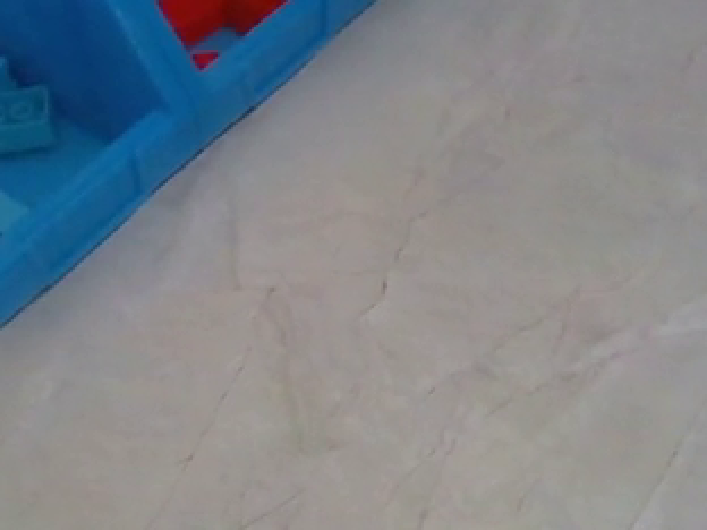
What's the distance to the spot at pixel [209, 479] from the camera position?
(1) 115 cm
(2) 37 cm
(3) 79 cm
(4) 54 cm

(2) 37 cm

How far away from the viewer does the bin seen at [37, 245] sit?
(1) 13 cm
(2) 39 cm
(3) 22 cm
(4) 68 cm

(2) 39 cm

Depth of the spot at pixel [656, 207] from the viewer?
(1) 47 cm
(2) 32 cm

(1) 47 cm

Camera distance of the spot at pixel [504, 204]?
(1) 47 cm
(2) 100 cm
(3) 213 cm
(4) 454 cm

(1) 47 cm

depth from camera for the spot at pixel [114, 214]
(1) 18 cm
(2) 12 cm
(3) 28 cm
(4) 43 cm

(4) 43 cm

